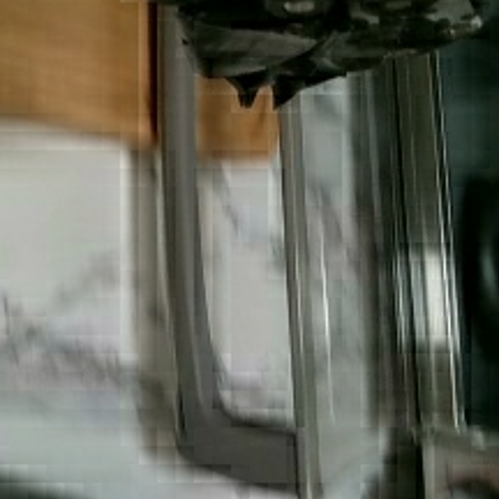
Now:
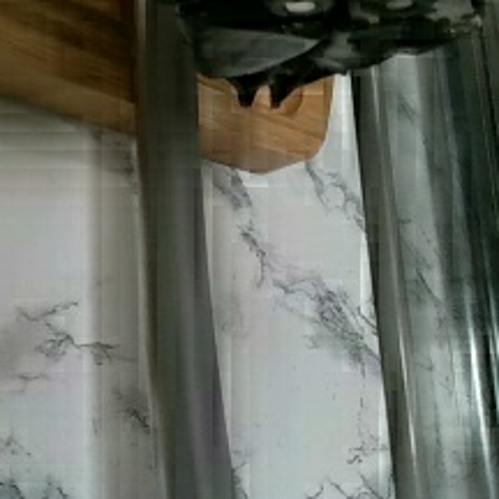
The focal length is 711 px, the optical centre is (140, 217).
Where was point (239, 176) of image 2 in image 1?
[220, 167]
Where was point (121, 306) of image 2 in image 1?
[147, 253]
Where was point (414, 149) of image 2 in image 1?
[344, 139]
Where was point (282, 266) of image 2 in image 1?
[247, 224]
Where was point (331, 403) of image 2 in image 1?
[275, 310]
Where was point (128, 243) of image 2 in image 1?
[151, 215]
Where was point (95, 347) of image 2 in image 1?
[132, 277]
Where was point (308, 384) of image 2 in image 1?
[261, 299]
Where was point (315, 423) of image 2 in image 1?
[264, 323]
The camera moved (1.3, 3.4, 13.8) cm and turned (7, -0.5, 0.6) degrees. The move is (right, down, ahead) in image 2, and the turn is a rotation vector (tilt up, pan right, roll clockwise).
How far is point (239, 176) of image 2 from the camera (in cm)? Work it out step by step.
In image 1: (220, 167)
Lens distortion: small
With the camera's turn undone = (220, 167) rotated by (-7, 0.5, -0.6) degrees = (226, 253)
Shift in y = 253 − 176 = 77 px
Pixels from centre = 253 − 217 = 36 px
Depth = (focal length × move down − pixels from centre × move ahead) ÷ shift = (711 × 3.4 − 36 × 13.8) ÷ 77 = (2417.4 − 496.8) ÷ 77 = 1920.6 ÷ 77 = 24.9 cm
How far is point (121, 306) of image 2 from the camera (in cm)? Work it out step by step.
In image 1: (147, 253)
Lens distortion: small
With the camera's turn undone = (147, 253) rotated by (-7, 0.5, -0.6) degrees = (154, 341)
Shift in y = 341 − 306 = 35 px
Pixels from centre = 341 − 217 = 124 px
Depth = (focal length × move down − pixels from centre × move ahead) ÷ shift = (711 × 3.4 − 124 × 13.8) ÷ 35 = (2417.4 − 1711.2) ÷ 35 = 706.2 ÷ 35 = 20.2 cm
